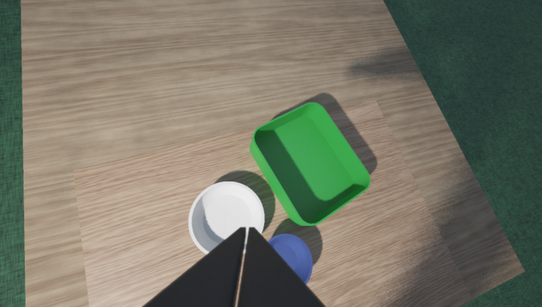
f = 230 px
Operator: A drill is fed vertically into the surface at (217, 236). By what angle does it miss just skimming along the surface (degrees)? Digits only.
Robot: 90
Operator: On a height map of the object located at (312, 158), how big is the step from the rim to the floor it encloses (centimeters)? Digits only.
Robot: 4.7
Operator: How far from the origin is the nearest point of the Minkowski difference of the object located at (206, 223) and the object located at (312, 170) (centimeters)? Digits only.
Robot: 3.2
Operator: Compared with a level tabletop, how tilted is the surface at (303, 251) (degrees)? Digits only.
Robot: 71
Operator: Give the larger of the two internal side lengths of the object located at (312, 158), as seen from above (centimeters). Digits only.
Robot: 16.6
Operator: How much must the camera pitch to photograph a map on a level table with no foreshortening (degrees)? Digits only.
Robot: 21
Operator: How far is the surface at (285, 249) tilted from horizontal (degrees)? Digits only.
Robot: 0
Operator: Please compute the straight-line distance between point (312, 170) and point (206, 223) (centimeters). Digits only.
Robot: 19.5
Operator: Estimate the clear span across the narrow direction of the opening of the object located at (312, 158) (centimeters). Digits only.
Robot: 13.5
